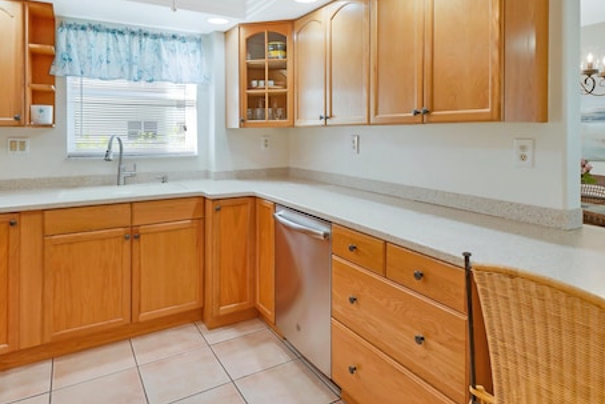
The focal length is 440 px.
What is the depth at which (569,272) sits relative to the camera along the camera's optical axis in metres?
1.24

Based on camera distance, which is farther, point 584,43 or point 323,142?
point 584,43

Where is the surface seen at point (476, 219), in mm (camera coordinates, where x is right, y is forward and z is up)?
(776, 1940, -77)

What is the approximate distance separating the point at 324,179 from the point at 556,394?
236 cm

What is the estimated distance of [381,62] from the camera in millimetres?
2172

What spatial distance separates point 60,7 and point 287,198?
1802 millimetres

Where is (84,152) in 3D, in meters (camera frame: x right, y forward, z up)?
(-1.50, 3.03, 0.34)

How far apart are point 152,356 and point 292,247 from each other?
1022 millimetres

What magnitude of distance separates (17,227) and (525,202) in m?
2.49

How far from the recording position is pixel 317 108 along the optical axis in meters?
2.73

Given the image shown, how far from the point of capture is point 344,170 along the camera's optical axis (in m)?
3.01

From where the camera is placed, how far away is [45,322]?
241 centimetres

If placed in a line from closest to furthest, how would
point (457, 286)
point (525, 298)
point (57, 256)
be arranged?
1. point (525, 298)
2. point (457, 286)
3. point (57, 256)

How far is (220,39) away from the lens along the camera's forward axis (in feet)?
10.8

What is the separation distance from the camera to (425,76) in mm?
1908

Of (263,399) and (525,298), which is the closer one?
(525,298)

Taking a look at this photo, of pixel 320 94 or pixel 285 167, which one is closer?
pixel 320 94

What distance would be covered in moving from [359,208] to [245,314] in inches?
48.3

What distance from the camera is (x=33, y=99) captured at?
274cm

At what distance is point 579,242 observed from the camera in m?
1.56

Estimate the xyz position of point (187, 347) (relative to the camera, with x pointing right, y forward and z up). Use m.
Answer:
(-0.68, 2.60, -0.86)

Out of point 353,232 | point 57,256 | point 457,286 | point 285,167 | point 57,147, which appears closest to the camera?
point 457,286

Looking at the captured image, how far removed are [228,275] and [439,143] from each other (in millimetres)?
1517
